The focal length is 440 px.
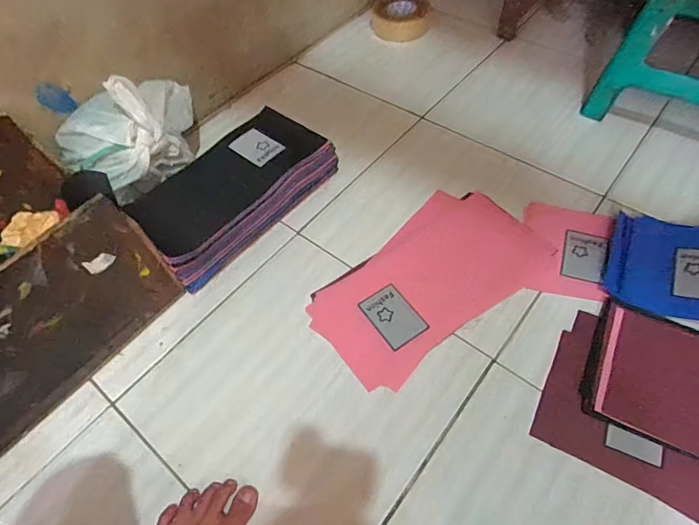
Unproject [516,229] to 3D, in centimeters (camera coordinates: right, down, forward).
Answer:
(30.0, -5.9, 80.2)

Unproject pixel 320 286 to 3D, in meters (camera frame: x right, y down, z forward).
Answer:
(-0.049, 0.040, 0.746)

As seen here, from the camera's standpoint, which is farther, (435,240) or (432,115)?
(432,115)

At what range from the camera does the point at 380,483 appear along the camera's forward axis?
22.53 inches

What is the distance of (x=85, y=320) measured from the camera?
63.9 centimetres

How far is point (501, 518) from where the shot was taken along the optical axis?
55.2 centimetres

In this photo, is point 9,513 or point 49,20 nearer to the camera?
point 9,513

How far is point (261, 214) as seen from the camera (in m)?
0.78

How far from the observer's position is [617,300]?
2.235 feet

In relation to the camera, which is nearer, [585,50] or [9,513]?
[9,513]

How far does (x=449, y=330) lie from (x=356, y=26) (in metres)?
0.87

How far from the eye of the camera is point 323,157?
2.706 feet

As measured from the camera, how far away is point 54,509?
1.907 ft

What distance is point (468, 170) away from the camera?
0.90m

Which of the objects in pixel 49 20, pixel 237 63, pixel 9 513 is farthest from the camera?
pixel 237 63

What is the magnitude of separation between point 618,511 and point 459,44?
101.6cm

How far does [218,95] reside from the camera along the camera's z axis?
39.57 inches

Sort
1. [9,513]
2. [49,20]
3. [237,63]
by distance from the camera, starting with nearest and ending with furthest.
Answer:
[9,513]
[49,20]
[237,63]

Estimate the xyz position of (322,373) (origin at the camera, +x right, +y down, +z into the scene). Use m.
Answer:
(-0.040, 0.163, 0.657)

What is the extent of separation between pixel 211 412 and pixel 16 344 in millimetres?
267

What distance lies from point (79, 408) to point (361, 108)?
809 millimetres

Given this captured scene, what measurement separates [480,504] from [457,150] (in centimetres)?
64.3

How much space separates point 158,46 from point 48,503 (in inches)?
30.73
